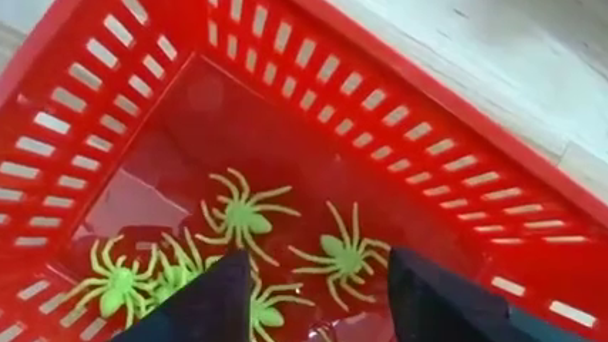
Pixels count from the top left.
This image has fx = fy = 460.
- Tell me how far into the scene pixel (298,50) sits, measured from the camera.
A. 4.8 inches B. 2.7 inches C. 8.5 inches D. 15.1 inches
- A
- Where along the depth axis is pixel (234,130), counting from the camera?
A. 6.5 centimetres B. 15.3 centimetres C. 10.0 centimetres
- B
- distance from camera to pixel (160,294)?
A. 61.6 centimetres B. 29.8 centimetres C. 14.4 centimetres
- C
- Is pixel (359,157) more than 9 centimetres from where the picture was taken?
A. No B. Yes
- B
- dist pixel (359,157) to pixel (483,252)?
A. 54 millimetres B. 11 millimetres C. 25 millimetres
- A
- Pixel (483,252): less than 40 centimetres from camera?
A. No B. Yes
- B
